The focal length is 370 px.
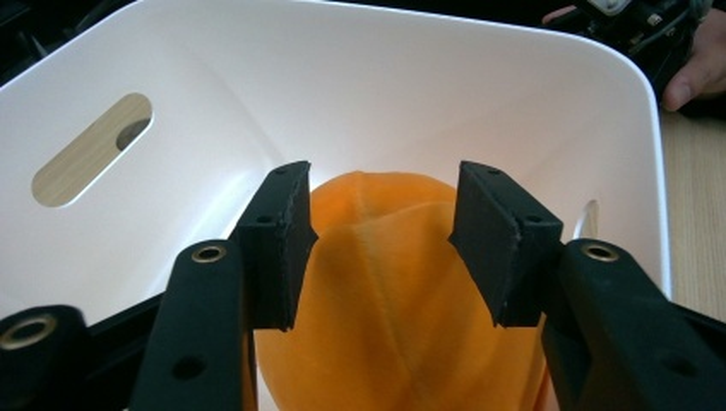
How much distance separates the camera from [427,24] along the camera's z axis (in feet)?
0.557

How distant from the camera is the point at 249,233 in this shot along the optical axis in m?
0.078

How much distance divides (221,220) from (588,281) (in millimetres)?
263

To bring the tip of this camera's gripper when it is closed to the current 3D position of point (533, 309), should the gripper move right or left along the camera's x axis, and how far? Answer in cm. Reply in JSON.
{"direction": "right", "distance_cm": 3.4}

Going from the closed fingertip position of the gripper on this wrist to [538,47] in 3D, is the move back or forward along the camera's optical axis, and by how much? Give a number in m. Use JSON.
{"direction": "forward", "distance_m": 0.051}

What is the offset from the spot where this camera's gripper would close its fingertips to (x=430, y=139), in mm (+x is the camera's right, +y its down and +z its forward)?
(36, -35, 115)

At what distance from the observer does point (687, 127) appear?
31.3cm

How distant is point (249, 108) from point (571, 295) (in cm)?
24.3

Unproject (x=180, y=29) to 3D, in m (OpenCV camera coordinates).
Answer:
(-0.109, -0.105, 0.220)

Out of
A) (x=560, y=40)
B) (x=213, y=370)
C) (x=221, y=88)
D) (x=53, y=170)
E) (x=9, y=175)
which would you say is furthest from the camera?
(x=53, y=170)

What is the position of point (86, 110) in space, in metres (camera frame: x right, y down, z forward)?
(-0.149, -0.051, 0.198)

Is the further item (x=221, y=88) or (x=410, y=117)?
(x=221, y=88)

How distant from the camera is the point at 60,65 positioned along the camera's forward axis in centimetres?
18.2

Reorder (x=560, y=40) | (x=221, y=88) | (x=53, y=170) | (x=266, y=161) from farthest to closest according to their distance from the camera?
1. (x=53, y=170)
2. (x=266, y=161)
3. (x=221, y=88)
4. (x=560, y=40)

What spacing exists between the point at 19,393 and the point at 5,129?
0.180m

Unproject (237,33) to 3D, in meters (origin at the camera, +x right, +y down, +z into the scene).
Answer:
(-0.073, -0.100, 0.215)

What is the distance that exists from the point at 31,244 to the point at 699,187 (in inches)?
17.15

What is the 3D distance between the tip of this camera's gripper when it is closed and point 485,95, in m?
0.109

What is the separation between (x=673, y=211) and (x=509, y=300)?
271 mm

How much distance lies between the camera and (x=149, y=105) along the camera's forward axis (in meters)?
0.232

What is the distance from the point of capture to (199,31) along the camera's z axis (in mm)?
222

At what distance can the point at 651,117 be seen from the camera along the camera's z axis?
0.414 ft

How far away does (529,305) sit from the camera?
3.27 inches

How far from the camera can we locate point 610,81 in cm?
14.8

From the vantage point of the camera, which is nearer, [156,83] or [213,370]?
[213,370]

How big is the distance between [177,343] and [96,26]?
0.212 metres

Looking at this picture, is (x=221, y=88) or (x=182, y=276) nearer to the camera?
(x=182, y=276)
